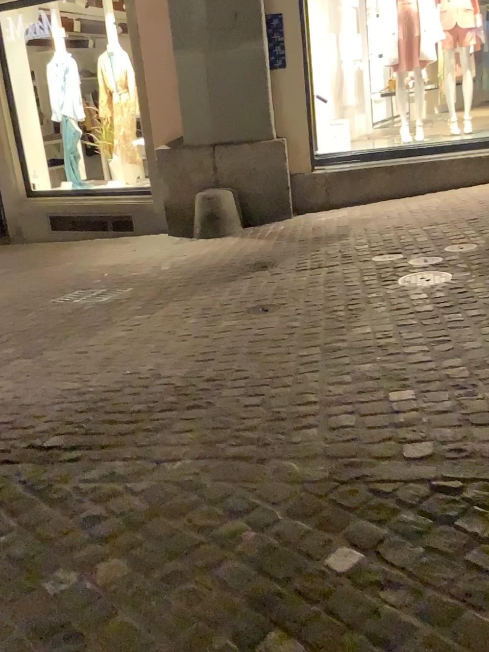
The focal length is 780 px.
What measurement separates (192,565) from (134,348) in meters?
1.99

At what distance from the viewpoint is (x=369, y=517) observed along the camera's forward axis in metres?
2.07

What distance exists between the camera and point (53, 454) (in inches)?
108

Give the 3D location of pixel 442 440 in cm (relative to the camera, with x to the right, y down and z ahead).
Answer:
(62, 35, 241)

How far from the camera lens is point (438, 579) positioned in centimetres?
180

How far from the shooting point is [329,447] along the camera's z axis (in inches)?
97.8

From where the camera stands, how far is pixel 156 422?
2.91 m

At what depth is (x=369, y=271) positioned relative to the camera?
4.67 m

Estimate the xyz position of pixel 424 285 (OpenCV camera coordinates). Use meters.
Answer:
(0.97, -0.22, 4.15)

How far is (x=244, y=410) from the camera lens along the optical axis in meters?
2.86

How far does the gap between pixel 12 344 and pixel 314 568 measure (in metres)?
2.81

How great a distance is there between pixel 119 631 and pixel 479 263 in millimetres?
3254

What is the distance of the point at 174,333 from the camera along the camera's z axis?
4.03m

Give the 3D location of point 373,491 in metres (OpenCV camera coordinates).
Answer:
(0.36, 0.46, 2.19)

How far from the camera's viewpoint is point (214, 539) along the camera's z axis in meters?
2.10
